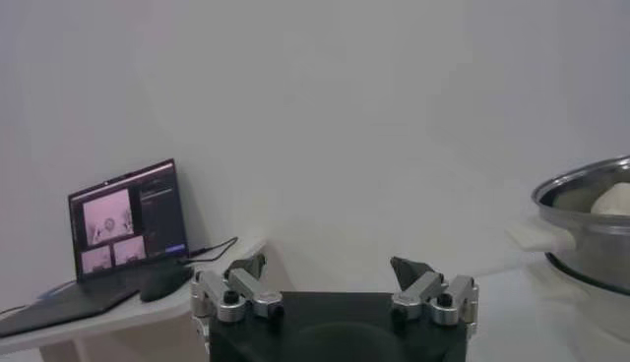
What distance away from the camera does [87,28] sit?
0.875 metres

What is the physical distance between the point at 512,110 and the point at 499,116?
26 mm

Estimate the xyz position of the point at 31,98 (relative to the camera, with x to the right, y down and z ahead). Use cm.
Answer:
(-84.3, -24.7, 94.6)

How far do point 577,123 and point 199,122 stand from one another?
836 mm

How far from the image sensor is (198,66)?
811 mm

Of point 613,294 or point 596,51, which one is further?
point 596,51

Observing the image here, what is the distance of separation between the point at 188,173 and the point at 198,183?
3.8cm

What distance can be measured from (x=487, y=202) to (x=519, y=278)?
160mm

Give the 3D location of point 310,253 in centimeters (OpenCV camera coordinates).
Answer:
(-1.5, 17.2, 78.8)

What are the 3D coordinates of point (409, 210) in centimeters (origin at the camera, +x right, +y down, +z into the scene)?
(20.8, 6.1, 72.2)

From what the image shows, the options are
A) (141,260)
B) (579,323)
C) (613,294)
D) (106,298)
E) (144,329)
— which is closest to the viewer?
(613,294)

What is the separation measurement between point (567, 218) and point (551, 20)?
20.01 inches

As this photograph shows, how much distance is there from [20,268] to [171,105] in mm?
758

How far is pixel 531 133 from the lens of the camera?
64.9cm

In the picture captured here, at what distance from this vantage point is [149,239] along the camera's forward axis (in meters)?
0.830

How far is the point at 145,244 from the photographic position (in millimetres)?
832

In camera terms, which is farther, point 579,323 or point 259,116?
point 259,116

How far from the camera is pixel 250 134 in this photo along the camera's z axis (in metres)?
0.796

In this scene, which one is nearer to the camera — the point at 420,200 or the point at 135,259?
the point at 420,200

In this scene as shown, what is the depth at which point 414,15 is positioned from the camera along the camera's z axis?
0.680m

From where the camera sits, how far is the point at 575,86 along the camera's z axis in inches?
24.52

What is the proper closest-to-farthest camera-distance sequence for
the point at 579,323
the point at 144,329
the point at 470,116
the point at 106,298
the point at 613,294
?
the point at 613,294 → the point at 579,323 → the point at 106,298 → the point at 470,116 → the point at 144,329

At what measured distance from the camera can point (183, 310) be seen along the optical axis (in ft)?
1.579
